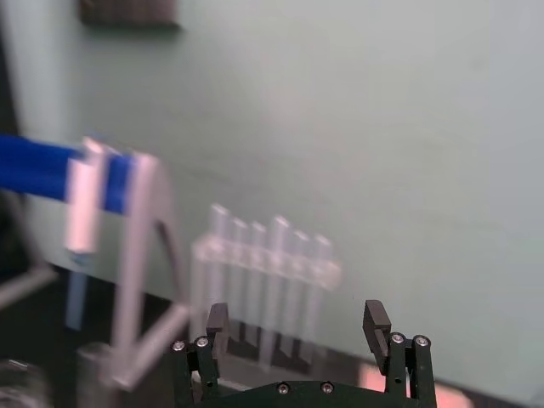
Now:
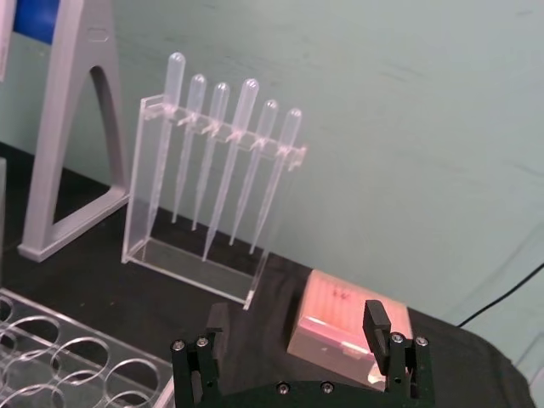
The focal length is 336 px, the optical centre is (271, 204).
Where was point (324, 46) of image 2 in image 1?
[342, 143]
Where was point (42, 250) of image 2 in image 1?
[128, 378]
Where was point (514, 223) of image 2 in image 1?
out of view
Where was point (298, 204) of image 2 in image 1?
[348, 284]
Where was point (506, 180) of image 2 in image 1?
out of view
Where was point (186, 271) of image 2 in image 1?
[249, 381]
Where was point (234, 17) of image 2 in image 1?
[260, 133]
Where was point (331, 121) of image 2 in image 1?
[363, 205]
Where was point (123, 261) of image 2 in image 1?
[194, 379]
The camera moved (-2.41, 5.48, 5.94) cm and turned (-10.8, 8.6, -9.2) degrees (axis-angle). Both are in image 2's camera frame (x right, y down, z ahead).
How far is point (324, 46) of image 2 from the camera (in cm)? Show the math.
Match in image 1: (342, 143)
Lens distortion: small
Without the rotation = (342, 143) rotated by (10.8, -8.6, 9.2) degrees = (307, 86)
Shift in y = 86 - 46 = 40 px
Pixels from centre = 86 - 204 = -118 px
Depth = (focal length * move down - pixels from centre * move ahead) / shift = (336 * 5.48 - (-118) * 5.94) / 40 = (1841.28 - (-700.92)) / 40 = 2542.2 / 40 = 63.6 cm
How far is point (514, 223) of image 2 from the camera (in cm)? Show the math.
Match in image 1: out of view, so can't triangulate
Depth by eye: about 68.2 cm
